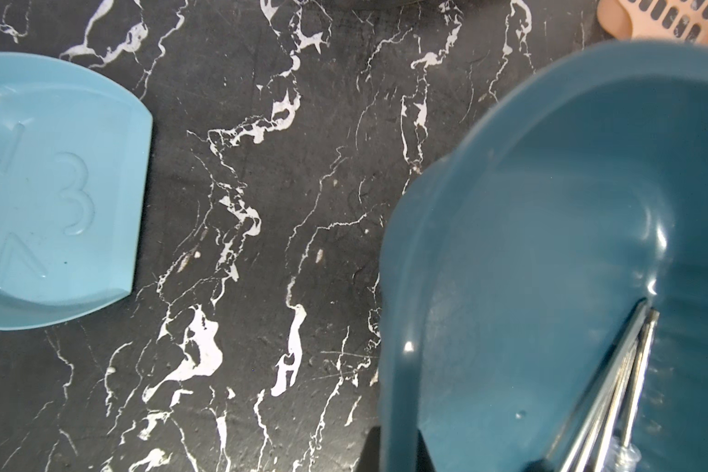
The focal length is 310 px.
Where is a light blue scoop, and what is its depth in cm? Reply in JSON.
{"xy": [59, 129], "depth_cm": 19.0}
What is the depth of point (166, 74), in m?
0.202
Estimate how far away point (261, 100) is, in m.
0.206
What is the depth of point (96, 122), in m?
0.192
